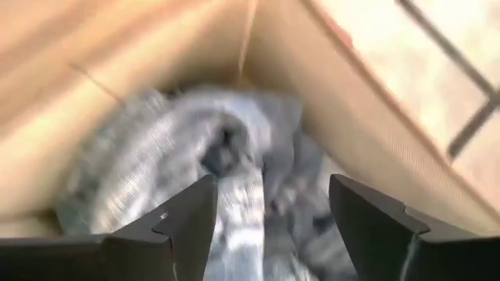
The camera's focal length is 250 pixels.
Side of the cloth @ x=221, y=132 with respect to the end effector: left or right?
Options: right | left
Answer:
left
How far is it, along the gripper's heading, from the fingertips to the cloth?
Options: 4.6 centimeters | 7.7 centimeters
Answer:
7.7 centimeters
